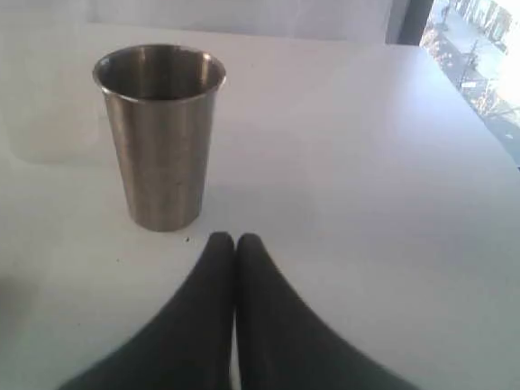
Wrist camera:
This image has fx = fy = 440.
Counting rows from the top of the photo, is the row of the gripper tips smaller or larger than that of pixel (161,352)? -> smaller
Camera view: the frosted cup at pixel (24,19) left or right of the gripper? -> left
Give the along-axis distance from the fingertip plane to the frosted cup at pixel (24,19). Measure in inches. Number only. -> 10.3
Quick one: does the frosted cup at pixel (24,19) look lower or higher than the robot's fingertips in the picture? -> higher
